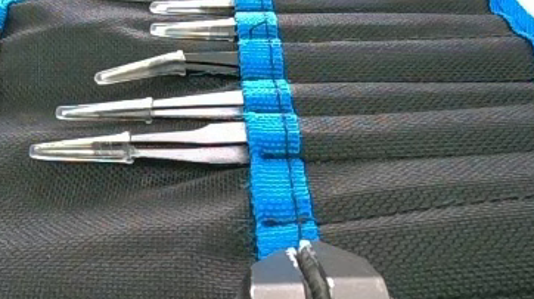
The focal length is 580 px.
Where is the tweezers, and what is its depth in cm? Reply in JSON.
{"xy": [179, 64], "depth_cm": 16.6}
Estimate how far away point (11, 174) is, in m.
0.140
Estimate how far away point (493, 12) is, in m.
0.191
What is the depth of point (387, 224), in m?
0.121
